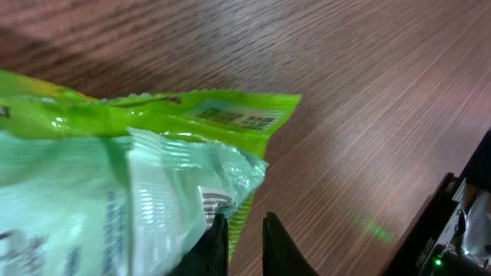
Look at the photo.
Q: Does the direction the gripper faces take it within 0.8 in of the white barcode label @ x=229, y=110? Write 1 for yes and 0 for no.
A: 0
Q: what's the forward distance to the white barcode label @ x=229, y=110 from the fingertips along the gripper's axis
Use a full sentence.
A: Moving straight along its axis, the tool tip reaches the level of the white barcode label @ x=229, y=110 after 2.0 cm.
